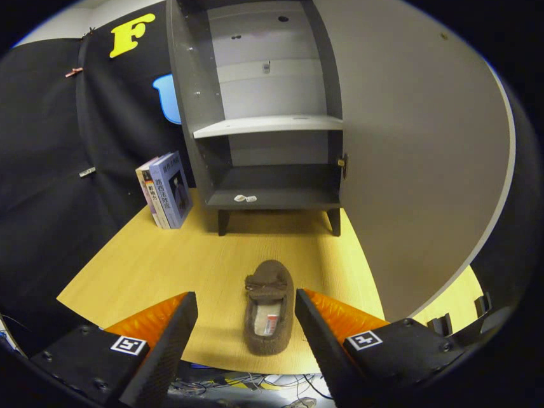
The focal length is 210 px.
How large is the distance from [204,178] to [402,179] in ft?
1.416

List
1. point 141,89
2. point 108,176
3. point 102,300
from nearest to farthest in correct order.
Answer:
1. point 102,300
2. point 141,89
3. point 108,176

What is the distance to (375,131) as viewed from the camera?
252 millimetres

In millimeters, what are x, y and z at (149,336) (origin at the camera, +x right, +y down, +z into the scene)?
(-57, 75, 68)

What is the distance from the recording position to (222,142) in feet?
2.046

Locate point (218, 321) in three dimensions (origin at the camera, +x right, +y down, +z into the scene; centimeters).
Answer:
(-9.2, 25.1, 32.0)

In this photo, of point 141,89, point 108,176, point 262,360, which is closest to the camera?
point 262,360

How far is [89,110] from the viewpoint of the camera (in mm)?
588

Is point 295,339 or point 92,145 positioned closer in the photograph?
point 295,339

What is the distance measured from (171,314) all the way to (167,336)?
0.077ft

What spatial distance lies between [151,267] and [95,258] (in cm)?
24.8

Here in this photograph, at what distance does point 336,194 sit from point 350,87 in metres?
0.297

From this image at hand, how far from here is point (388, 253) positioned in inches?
9.01

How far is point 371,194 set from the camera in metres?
0.290

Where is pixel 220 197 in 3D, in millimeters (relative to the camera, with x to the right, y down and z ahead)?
(-135, -20, 532)

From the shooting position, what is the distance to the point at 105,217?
824mm

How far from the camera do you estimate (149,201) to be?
0.570 m

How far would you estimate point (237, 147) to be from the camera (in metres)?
0.721

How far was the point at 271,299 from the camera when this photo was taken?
318 millimetres

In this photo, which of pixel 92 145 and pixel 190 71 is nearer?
pixel 190 71

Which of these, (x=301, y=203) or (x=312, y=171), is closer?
(x=301, y=203)

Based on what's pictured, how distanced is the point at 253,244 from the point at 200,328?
287 millimetres

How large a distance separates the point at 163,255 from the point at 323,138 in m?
0.661
